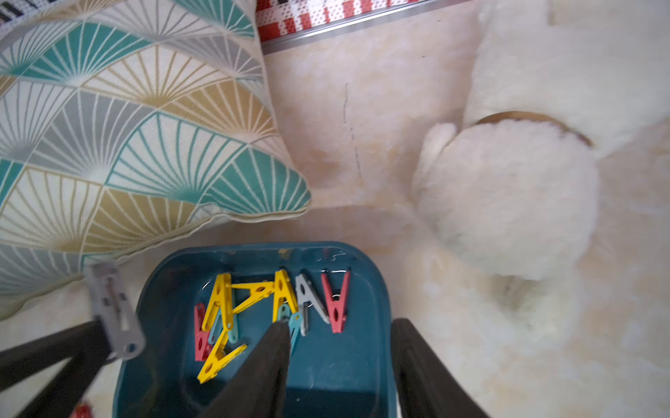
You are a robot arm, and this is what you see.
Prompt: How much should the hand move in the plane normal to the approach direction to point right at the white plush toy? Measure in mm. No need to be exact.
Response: right 163mm and up 92mm

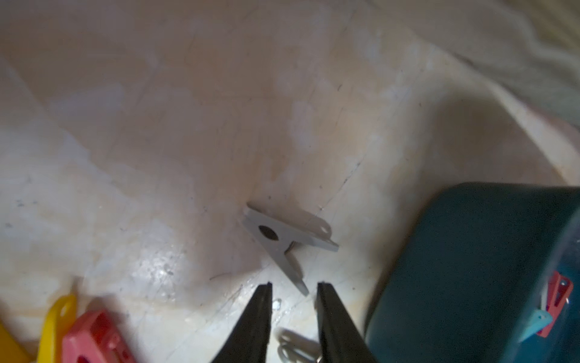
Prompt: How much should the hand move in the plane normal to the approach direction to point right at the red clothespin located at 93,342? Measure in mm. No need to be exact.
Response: left 78mm and down 1mm

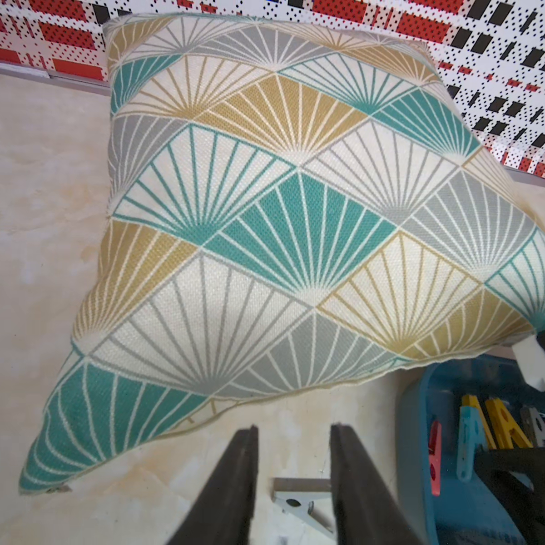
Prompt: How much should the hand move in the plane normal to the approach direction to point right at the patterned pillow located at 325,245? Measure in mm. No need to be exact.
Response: right 21mm and up 17mm

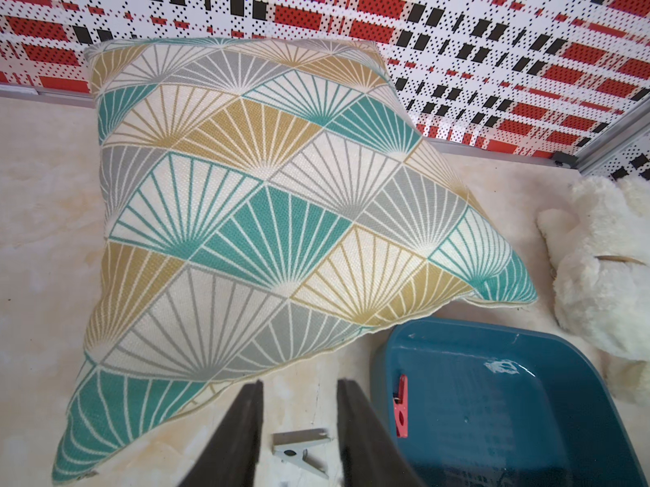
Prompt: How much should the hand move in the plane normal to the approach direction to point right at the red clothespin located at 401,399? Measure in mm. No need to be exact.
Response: right 111mm and down 188mm

